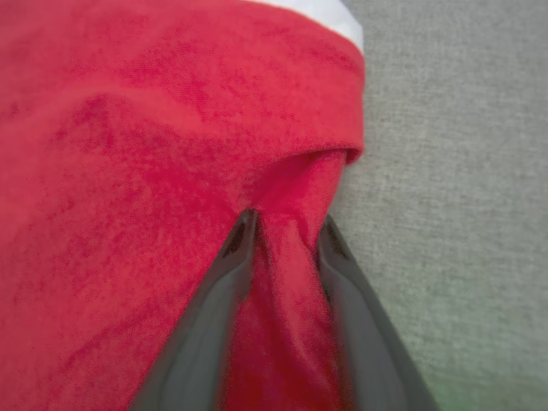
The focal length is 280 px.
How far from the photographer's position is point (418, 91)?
107mm

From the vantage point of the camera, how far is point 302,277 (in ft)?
0.285

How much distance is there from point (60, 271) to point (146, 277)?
0.034 m

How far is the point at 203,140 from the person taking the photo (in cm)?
10.5

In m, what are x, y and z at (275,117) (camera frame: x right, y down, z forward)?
(0.001, -0.033, 0.104)

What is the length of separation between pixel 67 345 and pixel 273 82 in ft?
0.394

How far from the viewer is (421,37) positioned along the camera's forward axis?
115mm

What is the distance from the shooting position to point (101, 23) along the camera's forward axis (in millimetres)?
132

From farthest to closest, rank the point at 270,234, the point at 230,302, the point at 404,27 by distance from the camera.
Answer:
the point at 404,27
the point at 270,234
the point at 230,302

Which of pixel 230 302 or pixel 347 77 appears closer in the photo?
pixel 230 302

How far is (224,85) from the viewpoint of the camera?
11.2 centimetres

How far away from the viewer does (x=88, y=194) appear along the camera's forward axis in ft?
0.364

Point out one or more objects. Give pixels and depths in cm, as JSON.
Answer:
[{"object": "red garment", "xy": [95, 171], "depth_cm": 11.3}]

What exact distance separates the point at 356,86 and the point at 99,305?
12.5cm

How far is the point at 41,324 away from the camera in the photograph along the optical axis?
10.0 cm

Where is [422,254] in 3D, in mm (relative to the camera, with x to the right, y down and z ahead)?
(49, 16, 90)

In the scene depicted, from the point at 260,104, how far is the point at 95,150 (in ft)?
0.228

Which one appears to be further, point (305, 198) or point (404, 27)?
point (404, 27)
